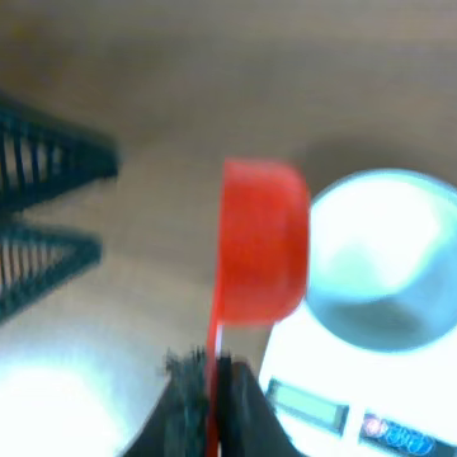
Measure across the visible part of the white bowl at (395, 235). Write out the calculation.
Physical size ≈ 11.8 cm
Edges: (360, 347), (422, 175)
Size in pixels = √((422 − 360)² + (347 − 175)²) = 183 px
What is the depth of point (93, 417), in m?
0.41
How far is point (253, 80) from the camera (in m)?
0.45
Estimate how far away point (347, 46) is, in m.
0.42
